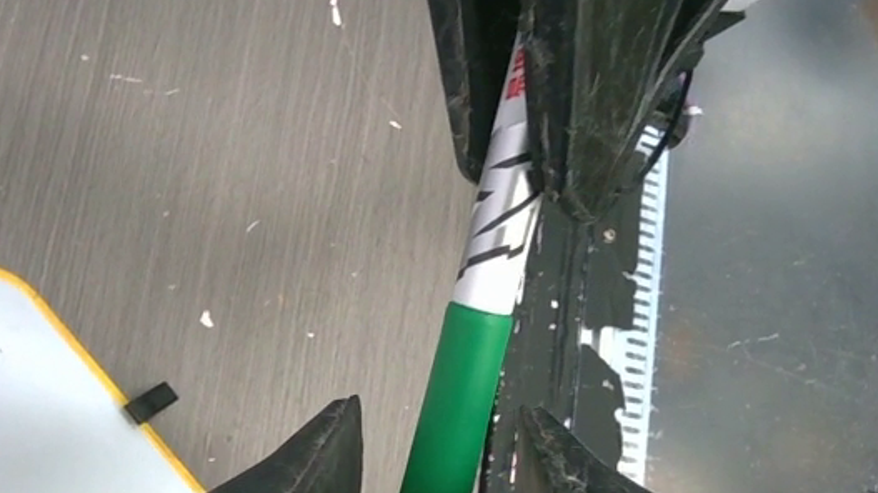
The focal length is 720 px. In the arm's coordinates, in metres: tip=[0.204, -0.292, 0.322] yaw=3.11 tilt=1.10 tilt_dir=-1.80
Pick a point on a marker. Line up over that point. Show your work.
Marker: at (445, 450)
Spot straight below the gripper: (435, 415)
Gap right in the image ~ -0.010 m
Gap up in the image ~ -0.007 m
Image right, in the arm's axes = (cos(yaw), sin(yaw)) = (cos(3.11), sin(3.11)) = (-1.000, 0.032)
Image up, in the arm's axes = (-sin(yaw), cos(yaw)) = (-0.032, -1.000)
Move = gap right * image right + gap up * image up = -0.010 * (-1.000, 0.032) + (-0.007) * (-0.032, -1.000) = (0.010, 0.007) m
Target = tip + move = (0.204, -0.292) + (0.010, 0.007) = (0.214, -0.285) m
Length of the move = sqrt(0.010**2 + 0.007**2) = 0.012 m
Lined up before moving (within 0.02 m)? 0.012 < 0.02, so yes
